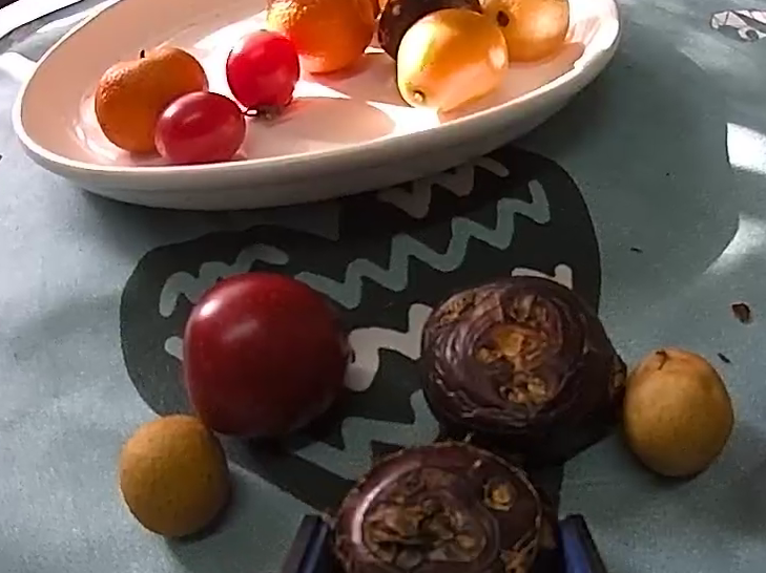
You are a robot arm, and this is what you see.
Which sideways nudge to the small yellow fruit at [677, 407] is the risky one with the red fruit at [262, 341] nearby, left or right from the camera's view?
left
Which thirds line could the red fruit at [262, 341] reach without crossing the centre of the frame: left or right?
left
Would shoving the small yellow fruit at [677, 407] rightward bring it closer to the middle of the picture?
no
